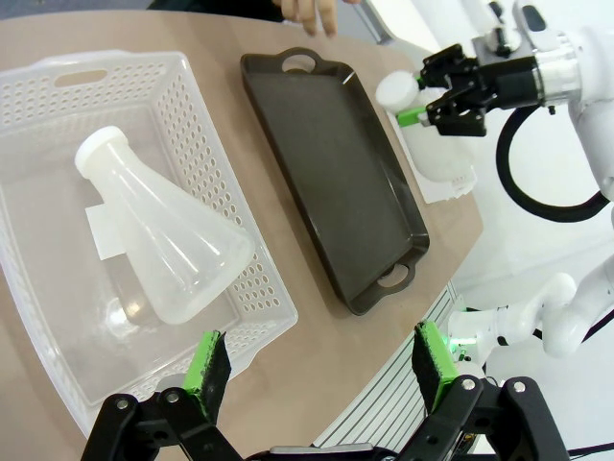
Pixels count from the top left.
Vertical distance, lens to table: 0.32 meters
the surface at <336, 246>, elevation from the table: 0.00 meters
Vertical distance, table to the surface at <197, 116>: 0.07 meters
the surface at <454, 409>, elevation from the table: 0.28 meters
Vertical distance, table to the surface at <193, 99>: 0.07 meters
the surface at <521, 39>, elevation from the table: 0.33 meters
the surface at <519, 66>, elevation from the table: 0.31 meters
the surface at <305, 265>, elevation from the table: 0.00 meters
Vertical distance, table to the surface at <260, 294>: 0.05 meters
